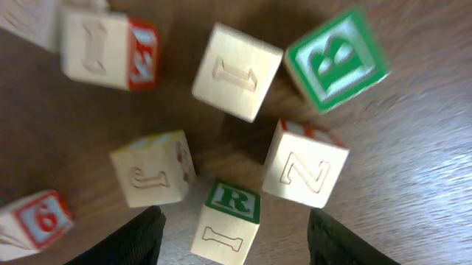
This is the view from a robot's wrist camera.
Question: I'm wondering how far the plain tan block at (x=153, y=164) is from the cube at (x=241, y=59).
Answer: 6.4 centimeters

